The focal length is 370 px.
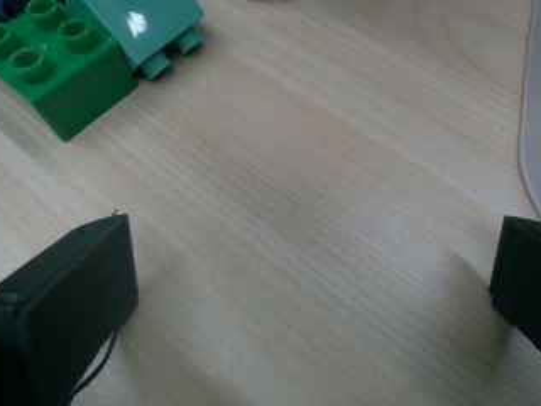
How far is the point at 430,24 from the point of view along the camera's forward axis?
0.143 m

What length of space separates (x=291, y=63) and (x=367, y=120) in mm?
37

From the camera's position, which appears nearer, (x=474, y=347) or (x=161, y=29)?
(x=474, y=347)

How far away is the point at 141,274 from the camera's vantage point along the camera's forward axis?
100 mm

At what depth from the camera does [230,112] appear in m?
0.125

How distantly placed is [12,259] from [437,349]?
0.116 metres

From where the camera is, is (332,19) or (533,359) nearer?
(533,359)

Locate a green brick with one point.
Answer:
[53, 54]

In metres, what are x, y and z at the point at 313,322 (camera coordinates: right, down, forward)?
(0.011, 0.030, 0.093)

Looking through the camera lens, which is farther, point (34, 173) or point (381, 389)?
point (34, 173)

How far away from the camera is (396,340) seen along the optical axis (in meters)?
0.091

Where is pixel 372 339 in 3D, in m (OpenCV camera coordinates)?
(0.026, 0.034, 0.091)

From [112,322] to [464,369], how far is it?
3.20 inches

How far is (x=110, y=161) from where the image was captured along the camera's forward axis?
0.117 m

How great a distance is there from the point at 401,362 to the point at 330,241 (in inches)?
1.39

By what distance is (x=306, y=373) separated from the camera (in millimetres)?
88

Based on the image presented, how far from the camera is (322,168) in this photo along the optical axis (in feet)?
0.374

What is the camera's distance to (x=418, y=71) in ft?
0.432
